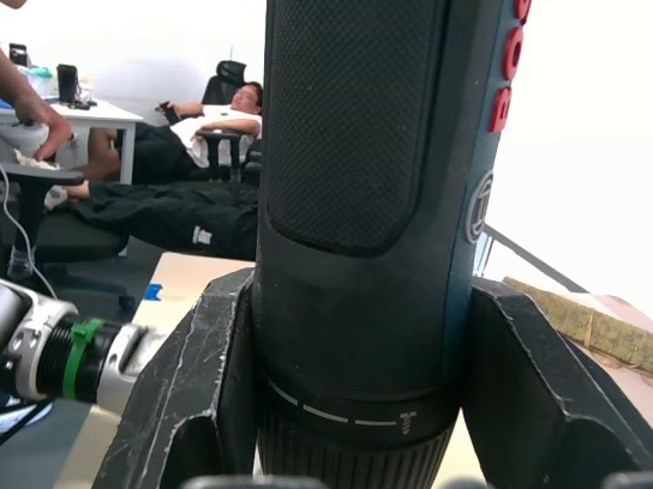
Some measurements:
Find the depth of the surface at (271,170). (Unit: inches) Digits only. 2.6
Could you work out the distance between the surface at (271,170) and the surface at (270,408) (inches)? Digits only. 1.6
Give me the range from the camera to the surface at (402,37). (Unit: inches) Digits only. 2.2
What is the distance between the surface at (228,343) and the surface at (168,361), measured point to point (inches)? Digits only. 0.3
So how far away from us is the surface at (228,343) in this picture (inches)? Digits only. 2.6
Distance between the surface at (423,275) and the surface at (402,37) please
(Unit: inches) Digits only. 1.2
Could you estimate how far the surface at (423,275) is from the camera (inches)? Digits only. 2.6
